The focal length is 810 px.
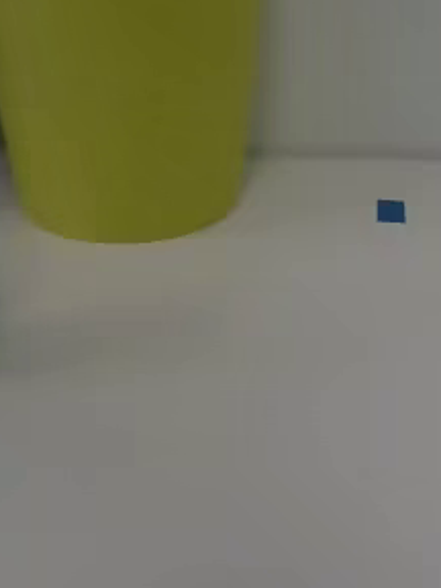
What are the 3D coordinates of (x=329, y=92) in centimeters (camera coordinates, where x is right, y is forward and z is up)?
(8.3, 63.2, 15.4)

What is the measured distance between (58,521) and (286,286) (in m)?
0.21

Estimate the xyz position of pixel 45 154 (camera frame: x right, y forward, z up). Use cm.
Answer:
(-10.8, 49.8, 8.6)

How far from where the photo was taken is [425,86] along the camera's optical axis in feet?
2.04

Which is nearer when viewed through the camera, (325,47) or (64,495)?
(64,495)

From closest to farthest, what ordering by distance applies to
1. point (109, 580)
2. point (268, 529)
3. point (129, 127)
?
1. point (109, 580)
2. point (268, 529)
3. point (129, 127)

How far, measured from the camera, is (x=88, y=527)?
0.30m

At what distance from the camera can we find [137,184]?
498 mm

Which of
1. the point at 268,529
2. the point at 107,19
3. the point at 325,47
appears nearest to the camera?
the point at 268,529

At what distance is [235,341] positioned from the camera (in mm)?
419

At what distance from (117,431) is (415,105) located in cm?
39.6

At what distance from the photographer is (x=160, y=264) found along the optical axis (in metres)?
0.49

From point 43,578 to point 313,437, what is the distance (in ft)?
0.43

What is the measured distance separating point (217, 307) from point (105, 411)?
0.353ft

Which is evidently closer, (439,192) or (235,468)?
(235,468)

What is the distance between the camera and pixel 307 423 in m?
0.36

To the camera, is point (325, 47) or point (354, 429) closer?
point (354, 429)

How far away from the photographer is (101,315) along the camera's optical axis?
0.44 m

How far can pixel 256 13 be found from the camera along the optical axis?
19.74 inches

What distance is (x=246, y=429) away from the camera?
0.35 meters

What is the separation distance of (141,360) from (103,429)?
5.7cm

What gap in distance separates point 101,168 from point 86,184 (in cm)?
1.5

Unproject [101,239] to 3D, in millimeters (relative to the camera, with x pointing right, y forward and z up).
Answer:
(-77, 518, 34)
